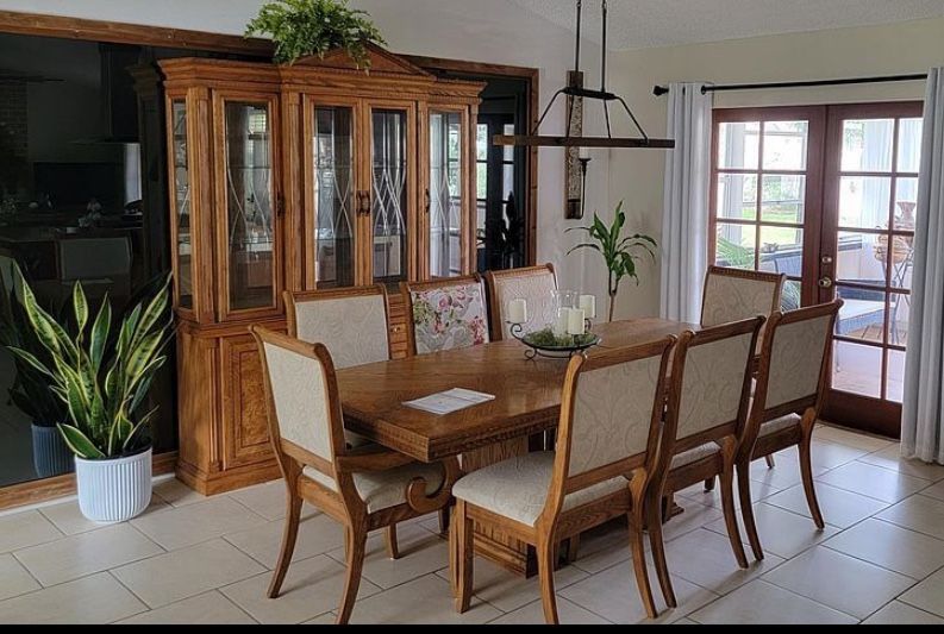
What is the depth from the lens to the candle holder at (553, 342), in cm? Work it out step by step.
Opposite edges: (509, 331), (599, 340)
Actual size across the line of sight ≈ 36.7 cm
Apparent size = sqrt((599 - 509)^2 + (340 - 331)^2) = 90 px
Focal length ≈ 970 px
Depth = focal length * actual size / apparent size = 970 * 36.7 / 90 = 395.5 cm
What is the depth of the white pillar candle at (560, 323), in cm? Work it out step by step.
Opposite edges: (562, 307), (559, 336)
Actual size across the line of sight ≈ 12.1 cm
Apparent size = sqrt((562 - 559)^2 + (336 - 307)^2) = 29 px
Depth = focal length * actual size / apparent size = 970 * 12.1 / 29 = 404.7 cm
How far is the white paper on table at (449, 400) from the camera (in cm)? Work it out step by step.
Opposite edges: (403, 404), (495, 397)
Actual size across the line of sight ≈ 31.0 cm
Apparent size = sqrt((495 - 403)^2 + (404 - 397)^2) = 92 px
Depth = focal length * actual size / apparent size = 970 * 31.0 / 92 = 326.8 cm
